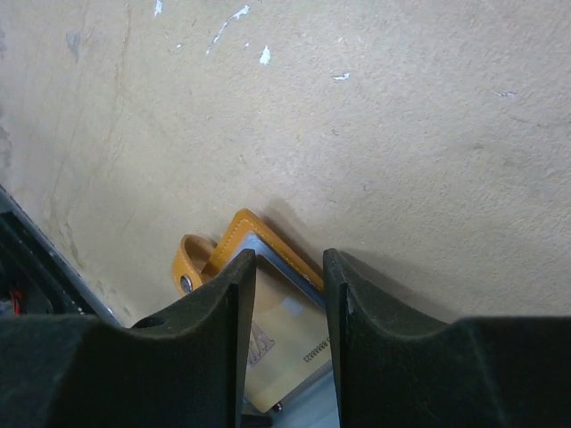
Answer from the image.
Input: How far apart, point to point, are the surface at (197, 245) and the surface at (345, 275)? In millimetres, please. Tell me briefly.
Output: The distance separating the surface at (197, 245) and the surface at (345, 275) is roughly 100 mm.
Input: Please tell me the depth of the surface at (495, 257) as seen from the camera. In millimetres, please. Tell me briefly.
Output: The depth of the surface at (495, 257) is 117 mm.
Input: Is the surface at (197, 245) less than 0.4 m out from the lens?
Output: yes
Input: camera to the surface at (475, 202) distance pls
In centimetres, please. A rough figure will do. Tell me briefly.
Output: The range from the camera to the surface at (475, 202) is 12 cm.
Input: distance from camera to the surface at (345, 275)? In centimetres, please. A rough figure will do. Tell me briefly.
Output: The surface at (345, 275) lies at roughly 11 cm from the camera.
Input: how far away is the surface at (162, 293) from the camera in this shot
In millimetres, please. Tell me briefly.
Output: The surface at (162, 293) has a depth from the camera of 233 mm.
